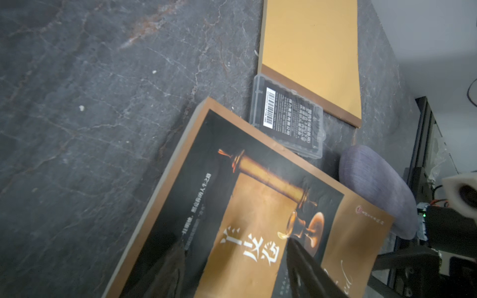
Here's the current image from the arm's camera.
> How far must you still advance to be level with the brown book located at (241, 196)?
Close to 1.1 inches.
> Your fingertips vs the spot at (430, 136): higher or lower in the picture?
The fingertips are lower in the picture.
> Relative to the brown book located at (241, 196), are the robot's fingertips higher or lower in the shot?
In the shot, the robot's fingertips appear lower than the brown book located at (241, 196).
